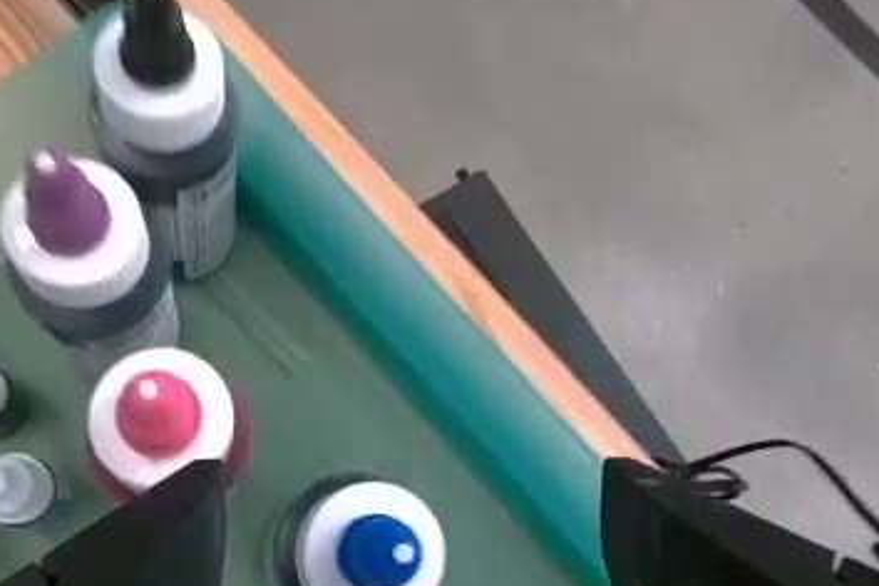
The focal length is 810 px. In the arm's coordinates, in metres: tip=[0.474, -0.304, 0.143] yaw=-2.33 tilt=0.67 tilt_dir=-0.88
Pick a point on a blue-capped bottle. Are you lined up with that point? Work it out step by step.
Blue-capped bottle: at (371, 554)
Going straight down, the gripper lands at: (385, 520)
Error right in the picture ≈ -0.002 m
Error up in the picture ≈ -0.006 m
Picture right, in the arm's axes = (cos(yaw), sin(yaw)) = (cos(-2.33), sin(-2.33)) = (-0.688, -0.725)
Picture up, in the arm's axes = (-sin(yaw), cos(yaw)) = (0.725, -0.688)
Move = error right · picture right + error up · picture up = -0.002 · (-0.688, -0.725) + (-0.006) · (0.725, -0.688) = (-0.003, 0.006) m
New position = tip + move = (0.474, -0.304) + (-0.003, 0.006) = (0.471, -0.298) m
Length of the move = √((-0.003)² + 0.006²) = 0.007 m
Lined up (within 0.02 m)? 0.007 < 0.02, so yes
